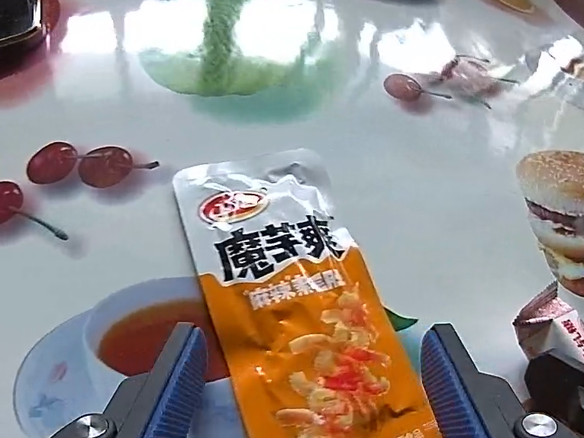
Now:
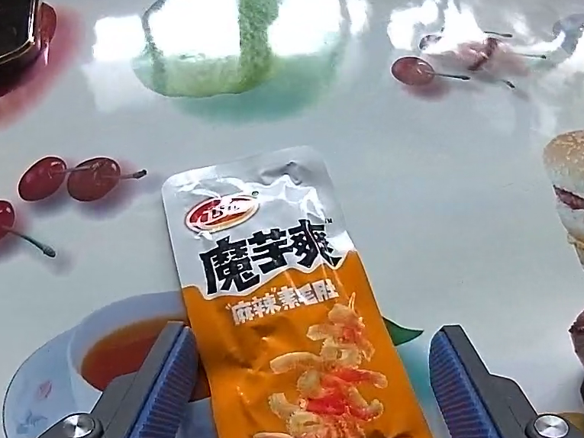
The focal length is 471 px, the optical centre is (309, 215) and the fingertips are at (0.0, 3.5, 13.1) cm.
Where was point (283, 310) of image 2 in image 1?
[298, 296]
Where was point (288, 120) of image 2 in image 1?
[289, 123]
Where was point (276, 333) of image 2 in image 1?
[292, 317]
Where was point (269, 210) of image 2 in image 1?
[278, 205]
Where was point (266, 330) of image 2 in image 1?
[283, 314]
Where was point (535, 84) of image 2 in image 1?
[509, 106]
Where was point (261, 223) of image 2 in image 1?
[272, 217]
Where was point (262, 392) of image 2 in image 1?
[282, 371]
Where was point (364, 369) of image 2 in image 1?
[372, 350]
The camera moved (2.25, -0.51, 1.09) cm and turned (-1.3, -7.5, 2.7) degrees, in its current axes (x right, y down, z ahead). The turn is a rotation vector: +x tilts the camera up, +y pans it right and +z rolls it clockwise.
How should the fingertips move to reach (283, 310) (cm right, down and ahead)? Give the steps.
Match in image 1: (298, 296)
Lens distortion: small
Without the rotation = (298, 296) rotated by (1.3, 7.5, -2.7) degrees = (363, 284)
Disparity in x = 363 − 283 = 80 px
Pixels from centre = 363 − 309 = 54 px
Depth = (focal length × move right − pixels from centre × move ahead) ÷ disparity = (471 × 2.25 − 54 × 1.09) ÷ 80 = (1059.75 − 58.86) ÷ 80 = 1000.89 ÷ 80 = 12.5 cm
Right of the camera = (x − centre x) × depth ÷ focal length = (283 − 309) × 12.5 ÷ 471 = -0.7 cm
Down from the camera = (y − centre y) × depth ÷ focal length = (310 − 215) × 12.5 ÷ 471 = 2.5 cm
From the fingertips = (right, down, depth) − fingertips = (-0.7, 2.5, 12.5) − (0.0, 3.5, 13.1) = (-0.7, -1.0, -0.6) cm
Between the fingers? yes
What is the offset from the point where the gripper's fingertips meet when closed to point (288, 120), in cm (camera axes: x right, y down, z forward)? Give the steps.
Match in image 1: (289, 123)
Lens distortion: small
Without the rotation = (289, 123) rotated by (1.3, 7.5, -2.7) degrees = (346, 111)
Disparity in x = 346 − 288 = 58 px
Pixels from centre = 346 − 309 = 37 px
Depth = (focal length × move right − pixels from centre × move ahead) ÷ disparity = (471 × 2.25 − 37 × 1.09) ÷ 58 = (1059.75 − 40.33) ÷ 58 = 1019.42 ÷ 58 = 17.6 cm
Right of the camera = (x − centre x) × depth ÷ focal length = (288 − 309) × 17.6 ÷ 471 = -0.8 cm
Down from the camera = (y − centre y) × depth ÷ focal length = (120 − 215) × 17.6 ÷ 471 = -3.5 cm
From the fingertips = (right, down, depth) − fingertips = (-0.8, -3.5, 17.6) − (0.0, 3.5, 13.1) = (-0.8, -7.0, 4.5) cm
Between the fingers? no
